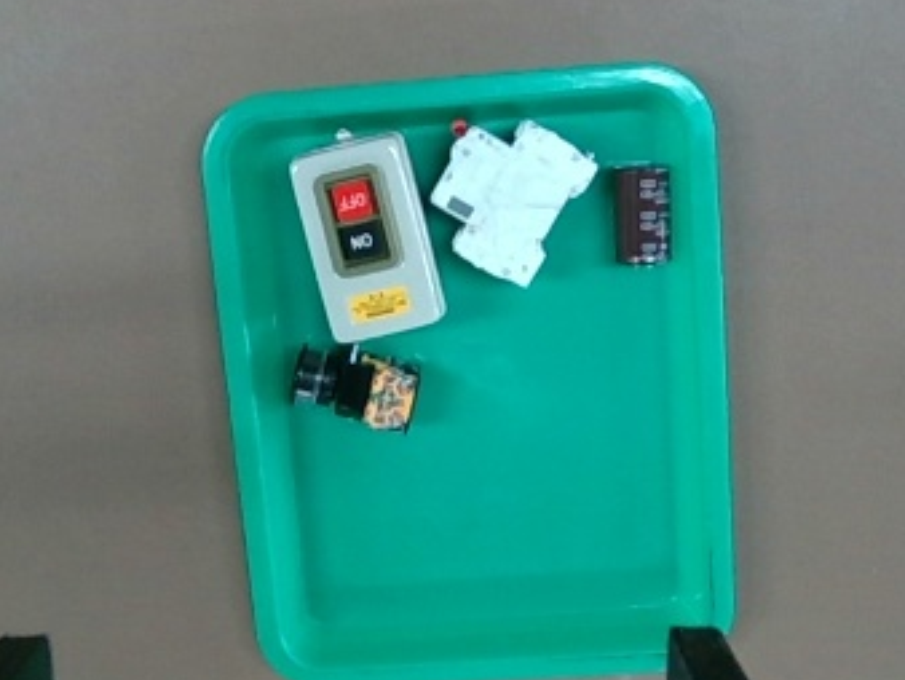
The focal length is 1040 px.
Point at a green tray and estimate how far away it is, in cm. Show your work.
Location: (534, 534)
Edge pixels: (453, 77), (499, 678)
Apparent span = sqrt((499 - 453)^2 + (678 - 77)^2) = 603 px
Actual span ≈ 33.1 cm
Depth = focal length * actual span / apparent span = 1040 * 33.1 / 603 = 57.1 cm
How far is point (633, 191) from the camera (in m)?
0.54
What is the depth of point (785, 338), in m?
0.57
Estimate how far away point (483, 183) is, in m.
0.53
